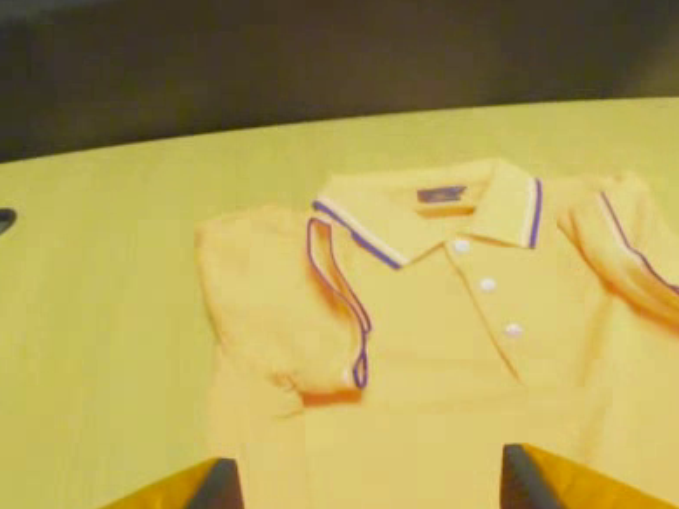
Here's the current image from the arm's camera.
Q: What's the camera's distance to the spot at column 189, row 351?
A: approx. 31.5 cm
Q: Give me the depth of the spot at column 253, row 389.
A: approx. 28.6 cm
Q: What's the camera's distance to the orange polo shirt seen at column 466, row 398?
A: approx. 27.5 cm
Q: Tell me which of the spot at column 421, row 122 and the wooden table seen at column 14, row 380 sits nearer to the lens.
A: the wooden table seen at column 14, row 380
